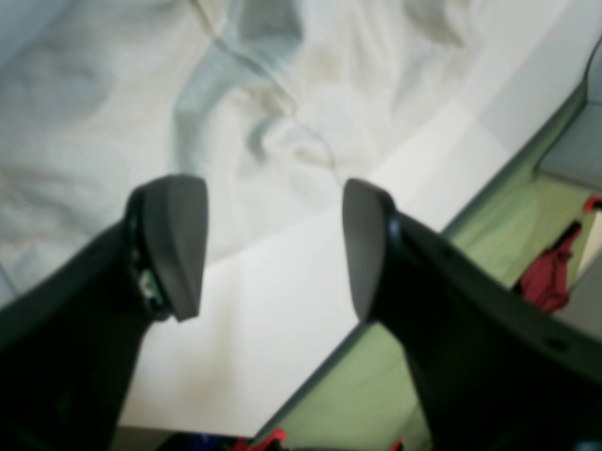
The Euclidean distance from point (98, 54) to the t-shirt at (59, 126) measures 3.2 cm.
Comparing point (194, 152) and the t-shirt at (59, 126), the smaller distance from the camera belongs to the t-shirt at (59, 126).
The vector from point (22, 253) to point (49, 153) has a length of 4.7 cm.
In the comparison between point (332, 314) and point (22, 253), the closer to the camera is point (22, 253).
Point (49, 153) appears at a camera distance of 12.9 cm.
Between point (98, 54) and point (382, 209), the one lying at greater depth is point (98, 54).
